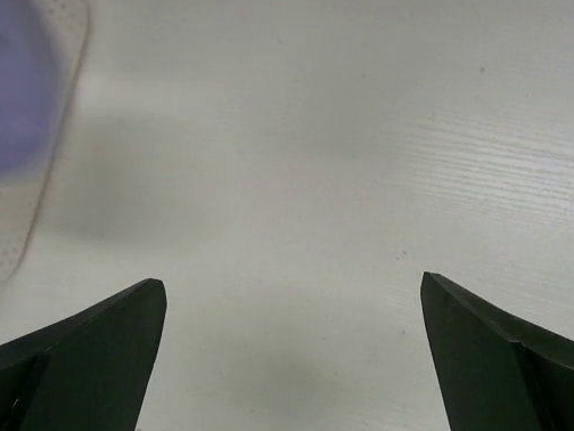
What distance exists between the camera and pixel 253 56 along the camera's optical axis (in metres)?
0.371

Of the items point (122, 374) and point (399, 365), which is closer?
point (122, 374)

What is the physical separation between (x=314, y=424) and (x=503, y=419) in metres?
0.280

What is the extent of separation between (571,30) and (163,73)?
31.7 centimetres

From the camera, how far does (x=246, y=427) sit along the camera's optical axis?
35.3cm

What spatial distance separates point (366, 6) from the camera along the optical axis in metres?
0.347

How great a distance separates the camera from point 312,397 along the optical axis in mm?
339

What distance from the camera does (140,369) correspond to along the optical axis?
0.420 ft

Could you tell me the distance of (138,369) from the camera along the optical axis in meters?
0.126

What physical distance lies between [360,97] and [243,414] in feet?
0.867

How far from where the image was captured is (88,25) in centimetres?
42.0

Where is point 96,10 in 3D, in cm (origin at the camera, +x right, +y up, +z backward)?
(-17.3, 18.6, -41.9)

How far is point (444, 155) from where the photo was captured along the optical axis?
1.058 ft

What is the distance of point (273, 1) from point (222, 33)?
0.050 meters

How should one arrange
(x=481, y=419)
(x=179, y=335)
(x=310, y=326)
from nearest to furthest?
1. (x=481, y=419)
2. (x=310, y=326)
3. (x=179, y=335)

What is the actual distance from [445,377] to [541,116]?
0.254 metres

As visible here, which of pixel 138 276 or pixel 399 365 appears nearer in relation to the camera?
pixel 399 365

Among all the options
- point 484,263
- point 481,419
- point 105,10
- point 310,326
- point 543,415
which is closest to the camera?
point 543,415

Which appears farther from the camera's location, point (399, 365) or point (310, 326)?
point (310, 326)

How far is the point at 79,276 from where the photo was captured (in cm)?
40.7

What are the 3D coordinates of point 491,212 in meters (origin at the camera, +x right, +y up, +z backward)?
(0.144, 0.002, -0.311)

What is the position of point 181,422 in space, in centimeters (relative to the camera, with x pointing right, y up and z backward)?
(-8.7, -17.1, -36.9)

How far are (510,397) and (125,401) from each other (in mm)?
92
